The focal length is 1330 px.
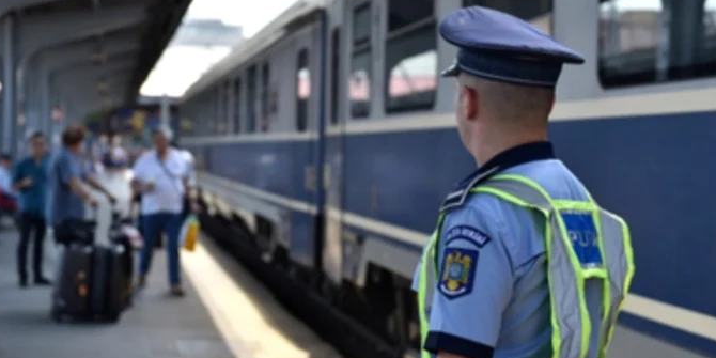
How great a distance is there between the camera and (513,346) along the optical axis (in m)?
2.51

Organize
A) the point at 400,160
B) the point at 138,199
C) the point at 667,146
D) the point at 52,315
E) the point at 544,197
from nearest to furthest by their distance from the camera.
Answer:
the point at 544,197 < the point at 667,146 < the point at 400,160 < the point at 52,315 < the point at 138,199

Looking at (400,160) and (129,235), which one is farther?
(129,235)

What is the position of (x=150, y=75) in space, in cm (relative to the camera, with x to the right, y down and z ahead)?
(-617, -308, 3962)

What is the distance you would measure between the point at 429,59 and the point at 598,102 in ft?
8.43

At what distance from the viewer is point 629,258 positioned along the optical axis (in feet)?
9.02

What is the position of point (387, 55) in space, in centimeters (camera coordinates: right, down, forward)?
(19, -79, 847)

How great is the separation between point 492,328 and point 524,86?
472 mm

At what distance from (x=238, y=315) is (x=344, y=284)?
1.95 meters

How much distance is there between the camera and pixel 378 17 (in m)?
8.68

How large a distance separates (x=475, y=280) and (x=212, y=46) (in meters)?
28.3

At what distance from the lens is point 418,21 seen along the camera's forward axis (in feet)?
25.2

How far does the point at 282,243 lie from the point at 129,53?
21924mm

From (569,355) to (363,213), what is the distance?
6615 millimetres

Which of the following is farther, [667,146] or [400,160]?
[400,160]

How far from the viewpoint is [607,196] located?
4906 millimetres

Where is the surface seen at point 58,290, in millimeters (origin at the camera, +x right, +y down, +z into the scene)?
(-2393, 887, 10662)

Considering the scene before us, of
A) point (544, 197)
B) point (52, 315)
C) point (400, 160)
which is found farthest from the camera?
point (52, 315)

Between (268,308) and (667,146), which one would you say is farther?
(268,308)

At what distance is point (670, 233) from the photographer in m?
4.39

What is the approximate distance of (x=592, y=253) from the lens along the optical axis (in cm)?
259

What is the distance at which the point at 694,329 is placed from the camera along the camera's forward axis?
418 centimetres

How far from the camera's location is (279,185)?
13.5m
